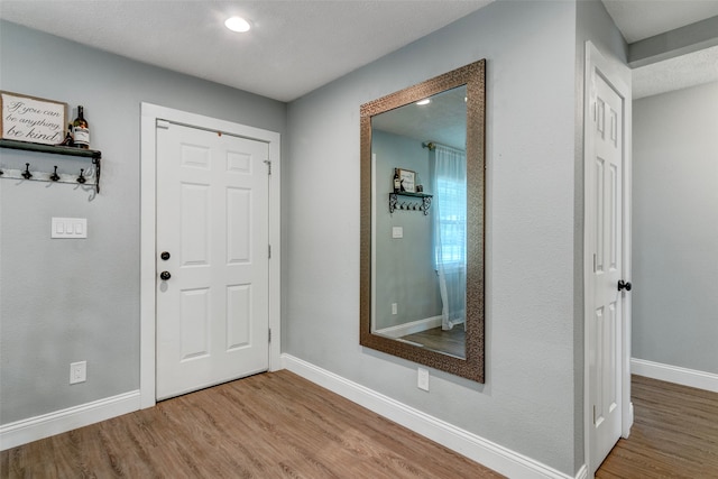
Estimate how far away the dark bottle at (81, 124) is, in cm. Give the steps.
Endpoints: (79, 105), (83, 148)
True size ≈ 26.6 cm
Apparent size = sqrt((83 - 79)^2 + (148 - 105)^2) = 43 px
Focal length ≈ 370 px
Depth = focal length * true size / apparent size = 370 * 26.6 / 43 = 228.9 cm
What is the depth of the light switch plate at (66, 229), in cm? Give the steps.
Endpoints: (51, 228), (87, 228)
True size ≈ 22.7 cm
Apparent size = 87 - 51 = 36 px
Depth = focal length * true size / apparent size = 370 * 22.7 / 36 = 233.3 cm
